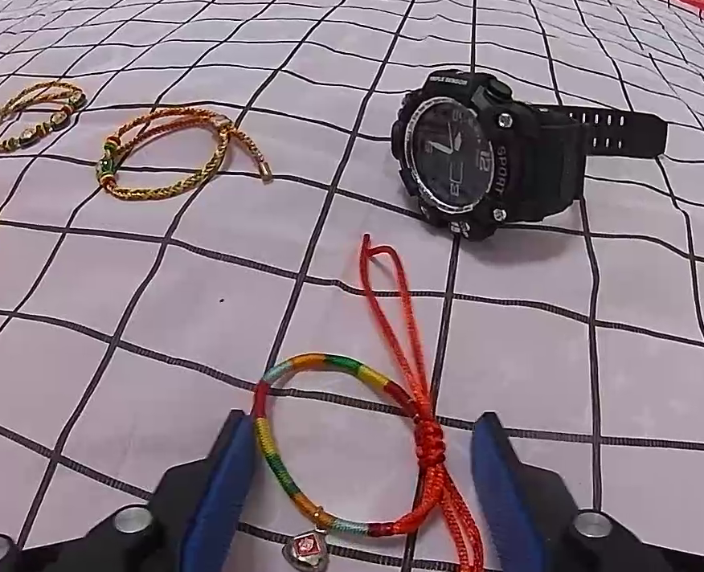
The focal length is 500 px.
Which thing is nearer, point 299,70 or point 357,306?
point 357,306

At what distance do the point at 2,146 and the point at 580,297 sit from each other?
263 mm

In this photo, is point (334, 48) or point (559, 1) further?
point (559, 1)

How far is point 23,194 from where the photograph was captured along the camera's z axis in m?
0.18

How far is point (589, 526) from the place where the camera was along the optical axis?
0.07 m

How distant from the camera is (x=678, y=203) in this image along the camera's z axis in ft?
0.59

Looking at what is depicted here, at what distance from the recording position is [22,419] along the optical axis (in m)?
0.11

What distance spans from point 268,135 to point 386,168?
5.1cm

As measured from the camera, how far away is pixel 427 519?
4.04 inches

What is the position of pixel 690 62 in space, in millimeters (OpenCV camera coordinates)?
(281, -194, 312)

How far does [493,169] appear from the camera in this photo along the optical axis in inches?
5.47

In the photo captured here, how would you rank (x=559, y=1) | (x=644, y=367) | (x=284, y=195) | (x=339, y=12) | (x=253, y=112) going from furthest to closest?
1. (x=559, y=1)
2. (x=339, y=12)
3. (x=253, y=112)
4. (x=284, y=195)
5. (x=644, y=367)

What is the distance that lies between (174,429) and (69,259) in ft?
0.26

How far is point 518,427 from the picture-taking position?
0.12m

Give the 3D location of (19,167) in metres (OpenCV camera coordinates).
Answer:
(-0.154, -0.057, 0.187)

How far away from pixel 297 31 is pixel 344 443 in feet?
0.81

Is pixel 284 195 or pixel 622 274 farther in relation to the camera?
pixel 284 195

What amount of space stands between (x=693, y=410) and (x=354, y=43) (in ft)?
0.80

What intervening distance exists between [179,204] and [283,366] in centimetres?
7.9

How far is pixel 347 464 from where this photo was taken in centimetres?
11.1

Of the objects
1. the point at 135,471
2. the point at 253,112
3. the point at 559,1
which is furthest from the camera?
the point at 559,1

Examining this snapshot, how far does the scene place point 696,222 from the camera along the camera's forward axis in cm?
17.1

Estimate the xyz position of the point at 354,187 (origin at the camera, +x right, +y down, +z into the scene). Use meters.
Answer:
(0.001, -0.036, 0.178)
